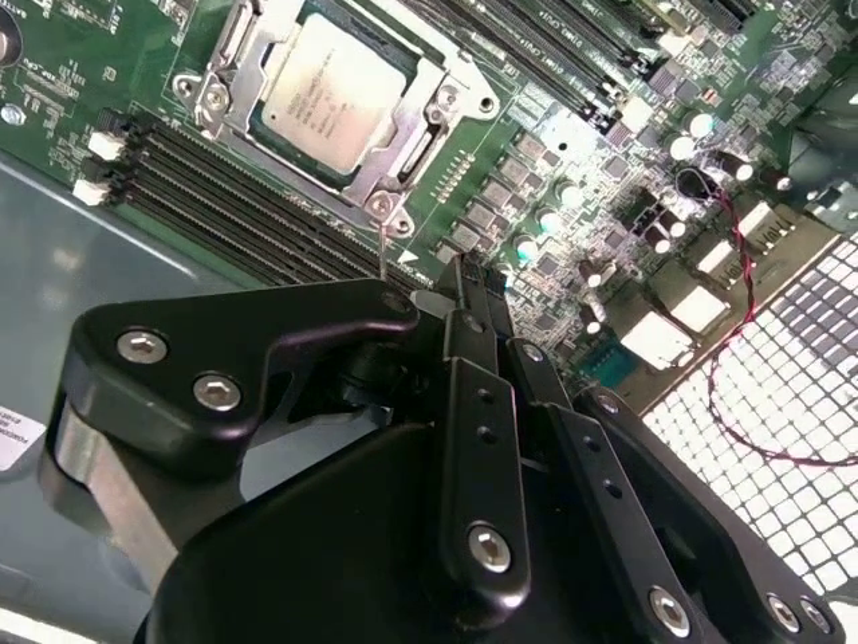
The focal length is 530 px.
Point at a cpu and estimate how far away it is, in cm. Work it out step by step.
Position in the image: (325, 87)
Edges: (298, 147), (365, 46)
Apparent size = sqrt((365 - 298)^2 + (147 - 46)^2) = 121 px
True size ≈ 4.2 cm
Distance from the camera = focal length * true size / apparent size = 530 * 4.2 / 121 = 18.4 cm
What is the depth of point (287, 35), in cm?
17.6
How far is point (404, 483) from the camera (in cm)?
7.7
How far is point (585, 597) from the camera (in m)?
0.072
